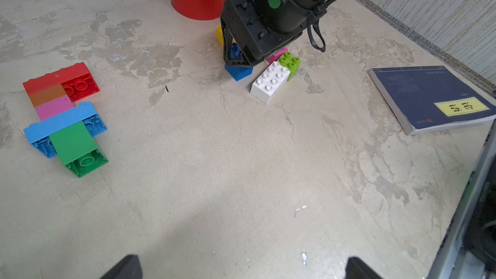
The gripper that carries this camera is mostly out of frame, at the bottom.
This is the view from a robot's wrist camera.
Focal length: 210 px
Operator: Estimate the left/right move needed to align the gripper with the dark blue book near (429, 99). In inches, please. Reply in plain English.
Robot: In the left-right direction, the dark blue book near (429, 99) is displaced from the claw by 12.5 in to the right.
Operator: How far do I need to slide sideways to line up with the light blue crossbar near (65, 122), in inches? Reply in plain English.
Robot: Compared with the fingertips, the light blue crossbar near (65, 122) sits off to the side by 7.3 in to the left.
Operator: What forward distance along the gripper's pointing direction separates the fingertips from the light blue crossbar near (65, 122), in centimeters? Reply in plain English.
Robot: Along where the gripper points, the separation between its tips and the light blue crossbar near (65, 122) is 14.4 cm.
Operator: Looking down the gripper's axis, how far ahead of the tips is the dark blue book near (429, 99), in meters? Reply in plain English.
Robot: Along the gripper's pointing direction, the dark blue book near (429, 99) lies ahead of the fingertips by 0.299 m.
